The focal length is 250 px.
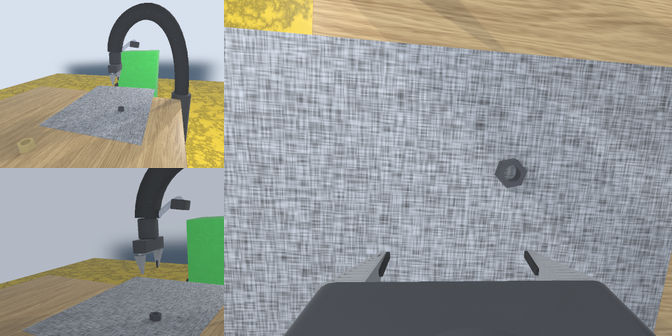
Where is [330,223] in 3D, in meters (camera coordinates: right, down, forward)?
(-0.121, 0.057, 0.257)

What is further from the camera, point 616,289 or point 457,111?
point 616,289

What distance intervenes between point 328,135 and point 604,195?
0.290 m

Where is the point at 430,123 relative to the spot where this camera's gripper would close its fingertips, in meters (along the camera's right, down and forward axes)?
(-0.023, -0.098, 0.087)

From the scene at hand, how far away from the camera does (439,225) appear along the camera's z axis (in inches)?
10.35

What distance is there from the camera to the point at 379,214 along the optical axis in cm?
25.8

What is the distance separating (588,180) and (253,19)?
1417mm

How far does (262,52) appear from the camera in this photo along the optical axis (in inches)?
8.99

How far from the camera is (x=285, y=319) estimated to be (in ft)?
0.888

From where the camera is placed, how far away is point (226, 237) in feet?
0.831

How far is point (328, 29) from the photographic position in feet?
0.751

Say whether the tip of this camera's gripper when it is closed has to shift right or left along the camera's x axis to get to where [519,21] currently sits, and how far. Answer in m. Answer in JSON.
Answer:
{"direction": "right", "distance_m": 0.061}

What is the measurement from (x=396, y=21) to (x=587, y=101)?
0.200m

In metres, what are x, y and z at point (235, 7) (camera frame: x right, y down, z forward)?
(-0.893, -0.675, 1.054)

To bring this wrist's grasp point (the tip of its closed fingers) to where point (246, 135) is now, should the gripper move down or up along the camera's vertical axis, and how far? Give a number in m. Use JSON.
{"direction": "up", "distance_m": 0.086}

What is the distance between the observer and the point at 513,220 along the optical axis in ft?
0.874

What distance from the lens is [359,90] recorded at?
0.781 feet

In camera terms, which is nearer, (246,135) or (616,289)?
(246,135)

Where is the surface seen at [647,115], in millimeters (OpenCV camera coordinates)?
(204, -53, 256)

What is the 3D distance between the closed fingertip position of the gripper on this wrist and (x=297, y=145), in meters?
0.189

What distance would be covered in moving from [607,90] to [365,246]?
0.293m

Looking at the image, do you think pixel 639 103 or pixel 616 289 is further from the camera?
pixel 616 289

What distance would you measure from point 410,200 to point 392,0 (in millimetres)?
188

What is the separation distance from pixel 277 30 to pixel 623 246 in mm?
1397

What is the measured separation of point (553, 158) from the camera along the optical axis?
25.8cm
